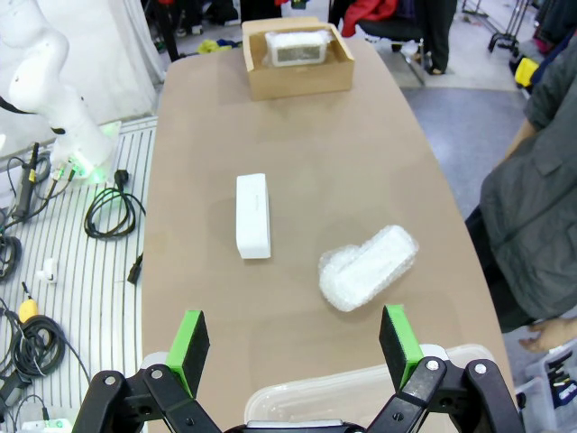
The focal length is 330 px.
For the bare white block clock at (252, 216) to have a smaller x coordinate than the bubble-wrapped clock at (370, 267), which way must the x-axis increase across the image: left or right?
right
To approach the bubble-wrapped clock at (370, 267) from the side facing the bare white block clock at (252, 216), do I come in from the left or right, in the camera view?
left
